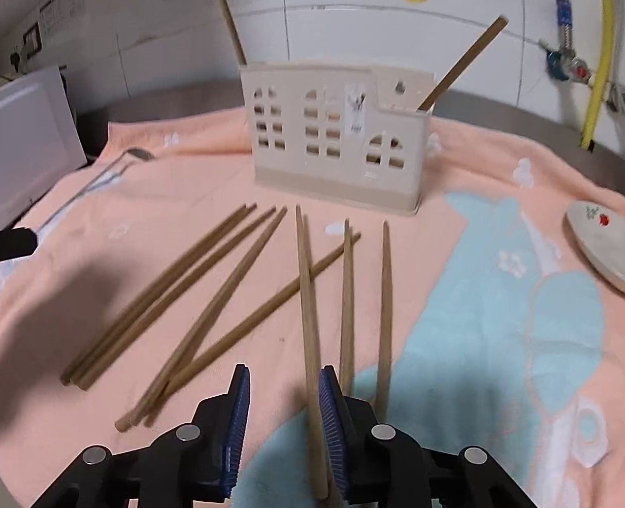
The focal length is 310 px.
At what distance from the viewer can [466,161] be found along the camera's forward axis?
1.254 feet

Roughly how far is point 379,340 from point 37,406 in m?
0.245

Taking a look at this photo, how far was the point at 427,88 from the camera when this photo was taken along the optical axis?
0.265 meters

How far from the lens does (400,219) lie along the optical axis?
0.302m

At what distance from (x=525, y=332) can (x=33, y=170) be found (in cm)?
72.2

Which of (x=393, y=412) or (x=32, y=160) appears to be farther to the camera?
(x=32, y=160)

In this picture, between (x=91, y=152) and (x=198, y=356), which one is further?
(x=91, y=152)

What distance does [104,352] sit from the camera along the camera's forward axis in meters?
0.176

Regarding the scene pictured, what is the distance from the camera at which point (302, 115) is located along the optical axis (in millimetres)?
284

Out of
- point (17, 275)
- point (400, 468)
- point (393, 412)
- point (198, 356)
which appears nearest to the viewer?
point (400, 468)

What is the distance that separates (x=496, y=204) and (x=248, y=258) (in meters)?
0.304

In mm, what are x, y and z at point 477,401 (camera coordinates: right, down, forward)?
(100, 82, 151)

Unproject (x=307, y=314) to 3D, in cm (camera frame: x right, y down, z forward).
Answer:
(-0.3, 4.0, 20.5)

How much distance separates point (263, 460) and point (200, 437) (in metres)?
0.085

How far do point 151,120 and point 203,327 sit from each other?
1.523 ft

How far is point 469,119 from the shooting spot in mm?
357

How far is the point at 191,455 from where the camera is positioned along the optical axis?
0.061 metres

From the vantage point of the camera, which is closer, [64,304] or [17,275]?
[64,304]

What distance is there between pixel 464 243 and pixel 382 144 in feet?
0.390

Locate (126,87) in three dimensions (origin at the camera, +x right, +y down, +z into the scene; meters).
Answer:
(-0.346, -0.343, 0.468)

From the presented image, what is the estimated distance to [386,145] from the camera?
0.271 metres

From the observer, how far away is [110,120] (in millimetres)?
494

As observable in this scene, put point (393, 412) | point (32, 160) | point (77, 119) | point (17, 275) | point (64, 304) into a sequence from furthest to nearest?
point (77, 119), point (32, 160), point (17, 275), point (64, 304), point (393, 412)
